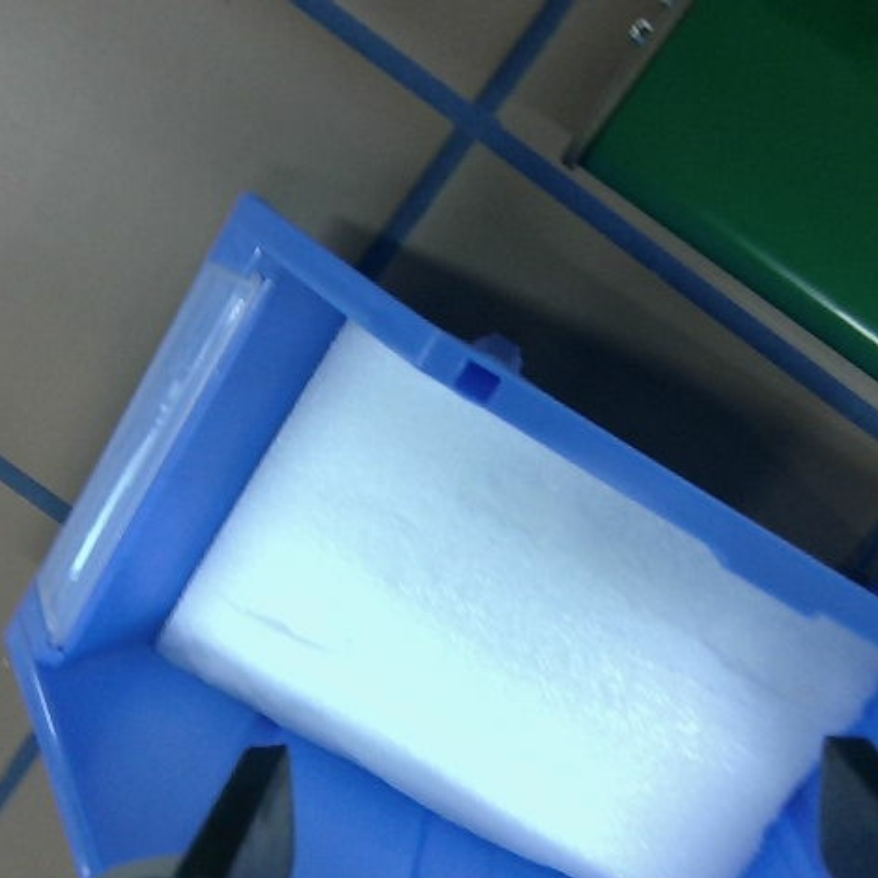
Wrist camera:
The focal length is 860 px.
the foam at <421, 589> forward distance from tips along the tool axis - 19cm.
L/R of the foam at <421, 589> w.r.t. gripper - Left.
